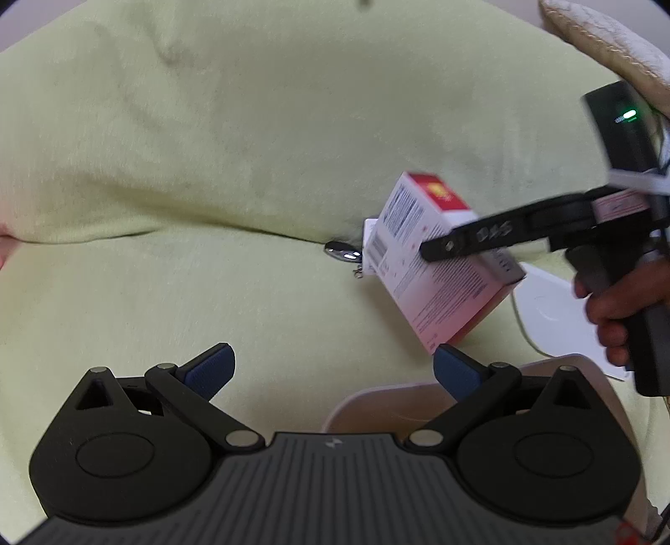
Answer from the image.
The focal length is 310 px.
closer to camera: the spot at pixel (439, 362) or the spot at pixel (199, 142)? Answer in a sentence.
The spot at pixel (439, 362) is closer.
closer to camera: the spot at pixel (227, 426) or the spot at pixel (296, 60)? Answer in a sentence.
The spot at pixel (227, 426) is closer.
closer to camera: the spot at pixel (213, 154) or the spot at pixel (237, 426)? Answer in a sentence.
The spot at pixel (237, 426) is closer.
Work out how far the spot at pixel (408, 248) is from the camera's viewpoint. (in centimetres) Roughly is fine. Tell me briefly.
About 26 cm.
